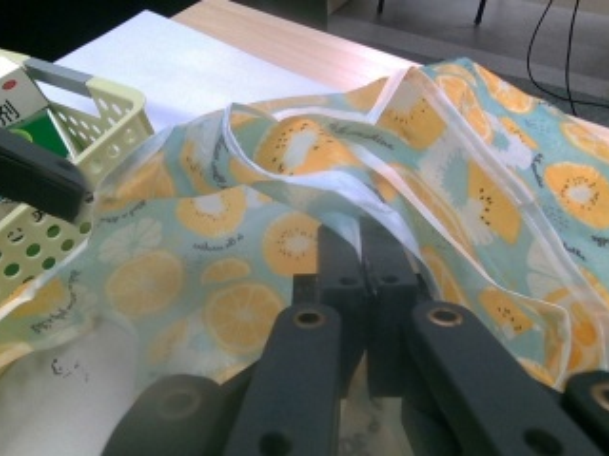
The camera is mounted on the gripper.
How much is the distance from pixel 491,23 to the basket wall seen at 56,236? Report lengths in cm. 181
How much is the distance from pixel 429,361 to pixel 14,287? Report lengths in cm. 26
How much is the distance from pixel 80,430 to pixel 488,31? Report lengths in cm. 181
